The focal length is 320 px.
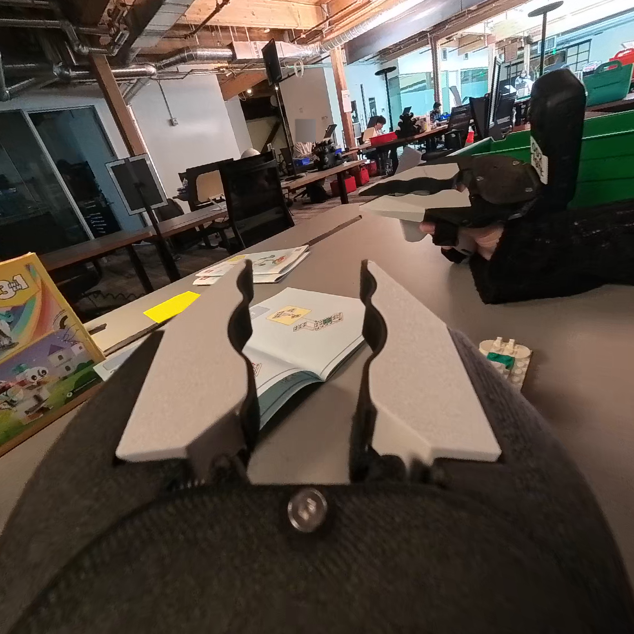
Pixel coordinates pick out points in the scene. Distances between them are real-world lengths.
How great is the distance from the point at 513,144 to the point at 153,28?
4.746 meters

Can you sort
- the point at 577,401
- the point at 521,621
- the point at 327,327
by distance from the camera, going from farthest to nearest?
the point at 327,327
the point at 577,401
the point at 521,621

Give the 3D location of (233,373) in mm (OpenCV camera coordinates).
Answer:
(-21, 14, 79)

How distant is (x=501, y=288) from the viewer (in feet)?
0.965

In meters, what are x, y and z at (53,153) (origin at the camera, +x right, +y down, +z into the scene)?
(-4.154, -2.602, 4.702)

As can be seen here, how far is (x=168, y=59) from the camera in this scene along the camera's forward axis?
4639 millimetres

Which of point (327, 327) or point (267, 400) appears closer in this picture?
point (267, 400)

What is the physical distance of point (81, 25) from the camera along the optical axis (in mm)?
3477

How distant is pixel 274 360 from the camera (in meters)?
0.256

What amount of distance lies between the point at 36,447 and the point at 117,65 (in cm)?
599.1

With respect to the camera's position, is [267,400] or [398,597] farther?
[267,400]

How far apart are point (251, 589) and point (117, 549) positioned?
20 millimetres

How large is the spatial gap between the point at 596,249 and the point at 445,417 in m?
0.308

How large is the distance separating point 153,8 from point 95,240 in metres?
2.895

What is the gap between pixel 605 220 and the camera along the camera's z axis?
281 millimetres

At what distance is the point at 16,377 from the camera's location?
0.871ft

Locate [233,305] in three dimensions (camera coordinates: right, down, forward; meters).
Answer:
(-0.027, -0.004, 0.102)

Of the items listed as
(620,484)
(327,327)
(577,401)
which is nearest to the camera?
(620,484)

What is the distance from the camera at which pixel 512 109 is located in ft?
14.047

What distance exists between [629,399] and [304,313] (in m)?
0.263

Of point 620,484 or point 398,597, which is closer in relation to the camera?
point 398,597

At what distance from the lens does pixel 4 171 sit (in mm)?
4313

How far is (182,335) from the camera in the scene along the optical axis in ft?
0.296
